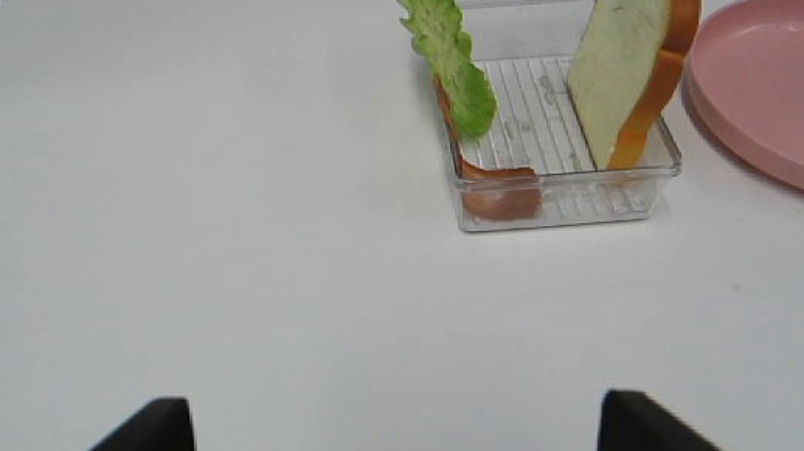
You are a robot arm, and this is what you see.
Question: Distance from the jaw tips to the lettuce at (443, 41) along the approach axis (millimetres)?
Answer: 415 mm.

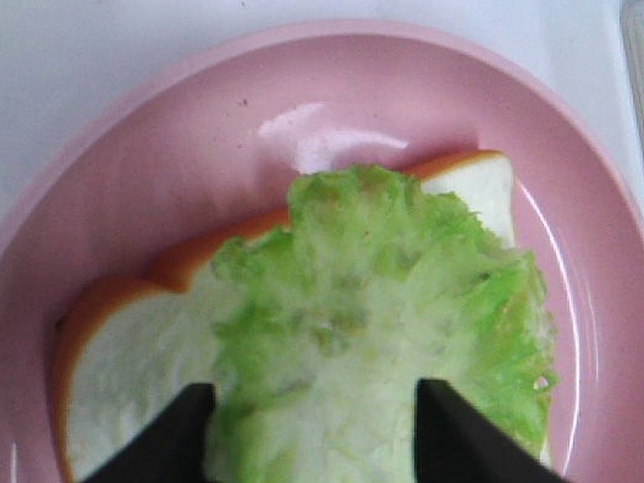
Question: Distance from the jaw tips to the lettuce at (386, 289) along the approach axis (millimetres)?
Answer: 37 mm.

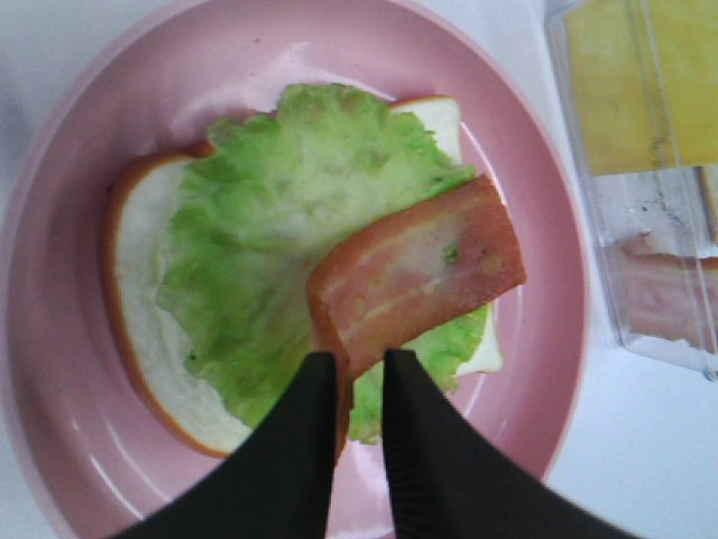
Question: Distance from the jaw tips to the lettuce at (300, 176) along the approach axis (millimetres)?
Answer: 67 mm.

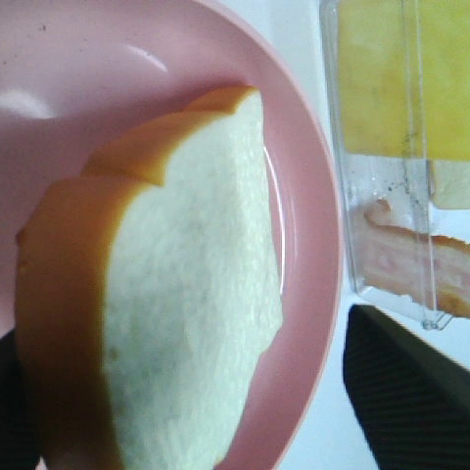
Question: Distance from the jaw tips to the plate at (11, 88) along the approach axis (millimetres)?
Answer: 47 mm.

